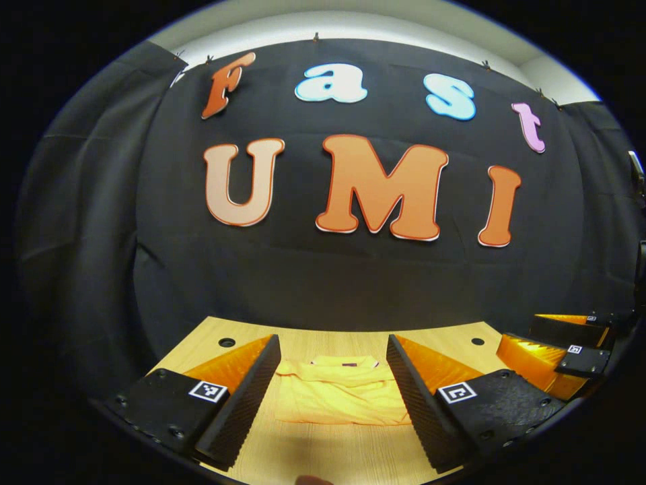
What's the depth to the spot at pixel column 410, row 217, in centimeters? 55.0
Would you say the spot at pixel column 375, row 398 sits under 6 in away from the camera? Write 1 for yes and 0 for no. 0
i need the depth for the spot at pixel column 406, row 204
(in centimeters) 54.2
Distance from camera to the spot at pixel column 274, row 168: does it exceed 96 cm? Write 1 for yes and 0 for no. 0
